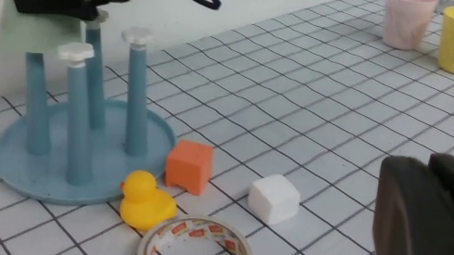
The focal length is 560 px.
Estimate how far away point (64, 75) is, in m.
0.788
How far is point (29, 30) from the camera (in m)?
0.545
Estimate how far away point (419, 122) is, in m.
0.746
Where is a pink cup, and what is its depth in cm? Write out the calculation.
Position in the image: (409, 18)
Edges: (385, 10), (428, 24)
Apparent size = sqrt((428 - 385)^2 + (24 - 10)^2) = 45 px
True size ≈ 7.4 cm
Distance = focal length * true size / apparent size = 560 * 7.4 / 45 = 92.1 cm
